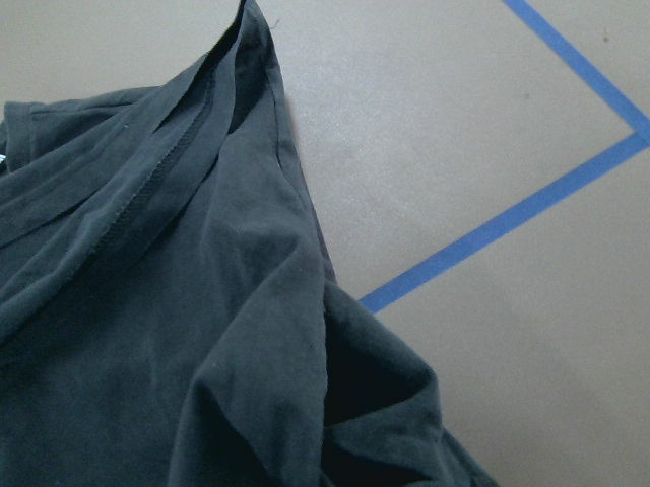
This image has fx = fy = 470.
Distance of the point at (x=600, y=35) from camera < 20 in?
yep
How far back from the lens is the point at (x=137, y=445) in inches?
8.1 in
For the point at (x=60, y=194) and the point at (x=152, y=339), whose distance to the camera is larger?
the point at (x=60, y=194)
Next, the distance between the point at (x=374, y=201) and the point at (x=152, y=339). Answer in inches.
5.1 in
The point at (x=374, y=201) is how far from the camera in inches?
9.7 in
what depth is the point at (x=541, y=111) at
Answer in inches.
9.8 in
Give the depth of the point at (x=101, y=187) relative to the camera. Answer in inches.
10.4 in
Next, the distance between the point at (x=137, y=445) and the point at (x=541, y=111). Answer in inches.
10.1 in
